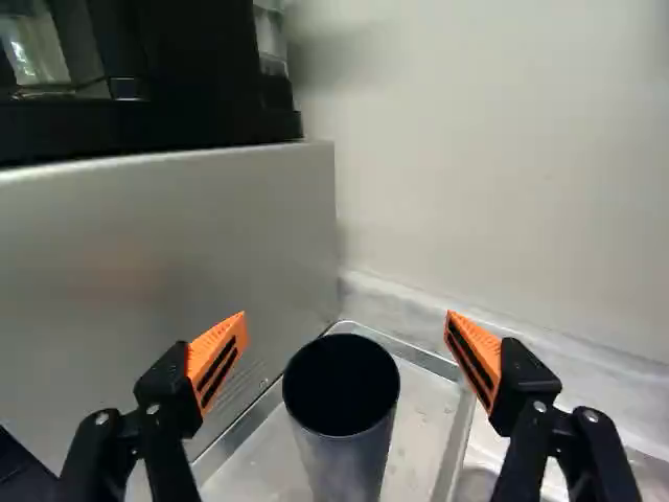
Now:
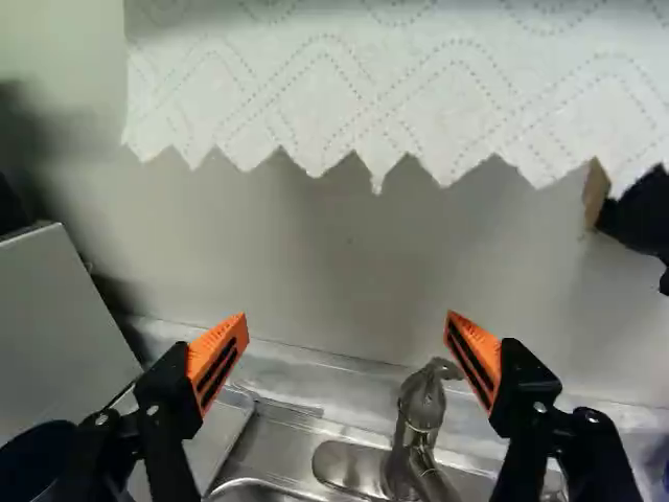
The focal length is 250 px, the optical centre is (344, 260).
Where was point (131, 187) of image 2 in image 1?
[394, 115]
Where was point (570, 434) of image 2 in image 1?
on the gripper
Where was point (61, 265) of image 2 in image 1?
[323, 185]
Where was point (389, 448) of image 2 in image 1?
out of view
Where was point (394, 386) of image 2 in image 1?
out of view
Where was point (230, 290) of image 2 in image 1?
[470, 241]
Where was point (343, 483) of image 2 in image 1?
out of view
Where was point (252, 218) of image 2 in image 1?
[559, 144]
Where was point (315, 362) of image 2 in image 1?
[570, 346]
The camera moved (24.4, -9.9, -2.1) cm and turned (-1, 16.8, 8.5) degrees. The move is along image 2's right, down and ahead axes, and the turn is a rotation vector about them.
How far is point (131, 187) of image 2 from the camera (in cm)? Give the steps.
Match in image 1: (394, 115)
Lens distortion: small
Without the rotation = (394, 115) rotated by (1, -16.8, -8.5) degrees = (298, 109)
Shift in x = 298 - 131 = 167 px
Pixels from centre = 298 - 344 = -46 px
Depth = (focal length * move right - pixels from centre * move ahead) / shift = (250 * 24.4 - (-46) * (-2.1)) / 167 = (6100 - 96.6) / 167 = 6003.4 / 167 = 35.9 cm
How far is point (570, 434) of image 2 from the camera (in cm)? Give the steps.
Match in image 1: it moves with the camera, so can't triangulate
Estimated depth: about 9.9 cm
